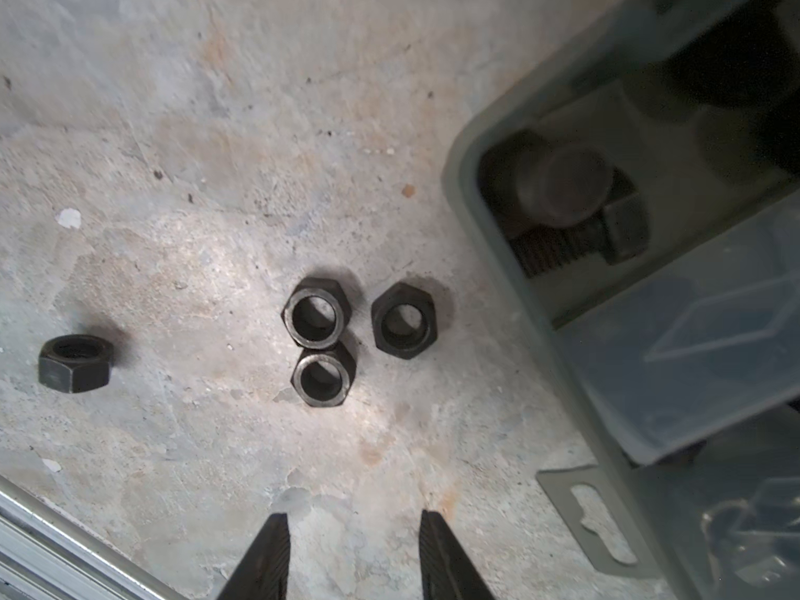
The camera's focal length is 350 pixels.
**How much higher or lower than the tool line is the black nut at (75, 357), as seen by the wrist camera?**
2.3 centimetres up

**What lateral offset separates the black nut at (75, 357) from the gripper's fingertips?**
9.9 centimetres left

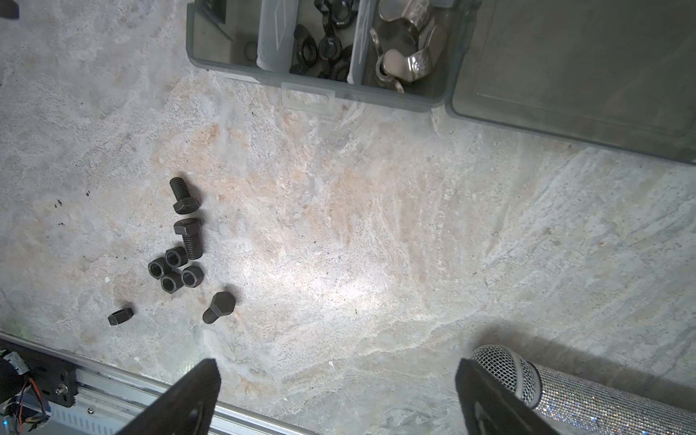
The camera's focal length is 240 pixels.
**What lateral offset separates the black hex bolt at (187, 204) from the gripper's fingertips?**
15.2 centimetres left

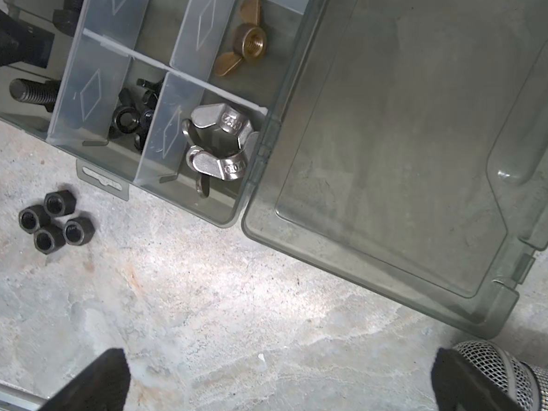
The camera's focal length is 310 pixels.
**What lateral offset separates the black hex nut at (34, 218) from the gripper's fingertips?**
21.5 centimetres left

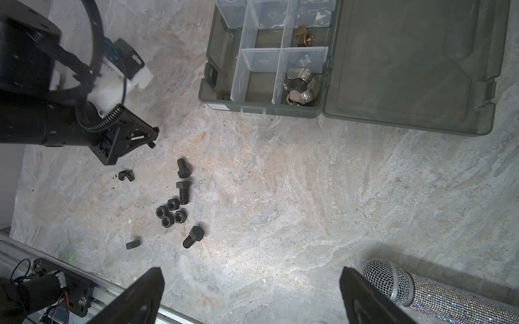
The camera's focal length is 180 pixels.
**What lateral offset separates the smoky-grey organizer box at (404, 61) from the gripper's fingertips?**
22.9 centimetres right

